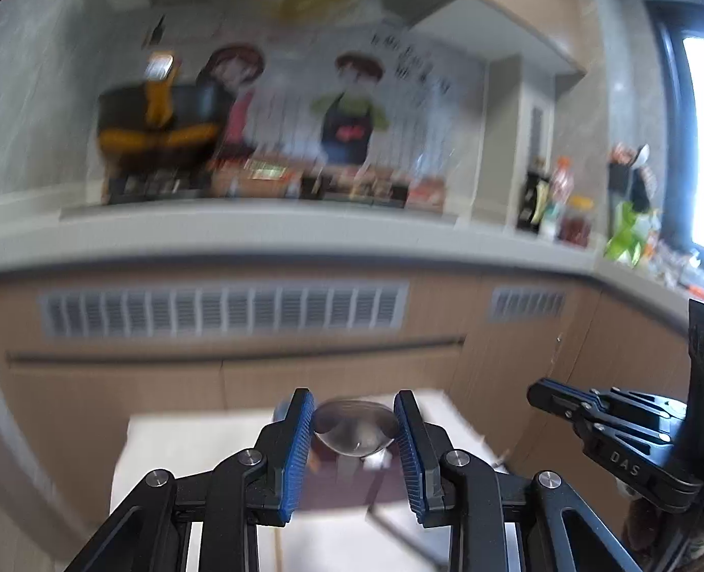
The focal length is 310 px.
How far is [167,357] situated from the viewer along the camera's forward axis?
15.76 inches

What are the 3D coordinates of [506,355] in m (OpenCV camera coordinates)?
(0.353, 0.152, 0.642)

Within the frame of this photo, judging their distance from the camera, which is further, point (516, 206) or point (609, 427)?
point (516, 206)

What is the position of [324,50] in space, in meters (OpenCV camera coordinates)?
(-0.084, -0.746, 0.784)

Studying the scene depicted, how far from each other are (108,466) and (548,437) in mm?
1139

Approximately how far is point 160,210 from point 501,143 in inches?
42.71

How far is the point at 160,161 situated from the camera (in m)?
0.462

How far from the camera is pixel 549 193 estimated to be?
864 millimetres

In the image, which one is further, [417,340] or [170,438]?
[417,340]

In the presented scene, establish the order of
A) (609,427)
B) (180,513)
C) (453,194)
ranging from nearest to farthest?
(180,513), (609,427), (453,194)

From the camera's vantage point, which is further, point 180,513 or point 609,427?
point 609,427

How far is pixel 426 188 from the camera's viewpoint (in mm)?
1054

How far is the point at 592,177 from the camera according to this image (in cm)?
78.8

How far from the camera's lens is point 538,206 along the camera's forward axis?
0.871 meters

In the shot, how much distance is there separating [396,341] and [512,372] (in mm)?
367

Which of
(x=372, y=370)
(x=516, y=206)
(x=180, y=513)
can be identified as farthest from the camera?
(x=516, y=206)

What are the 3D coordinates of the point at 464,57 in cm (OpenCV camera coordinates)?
(42.2, -88.7, 91.1)

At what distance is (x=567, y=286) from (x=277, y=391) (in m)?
0.703

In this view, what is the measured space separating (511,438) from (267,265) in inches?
35.14

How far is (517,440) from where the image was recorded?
83.7 centimetres

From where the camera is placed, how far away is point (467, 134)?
1028 millimetres

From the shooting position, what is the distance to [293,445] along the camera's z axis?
0.082 metres

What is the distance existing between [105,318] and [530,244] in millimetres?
716
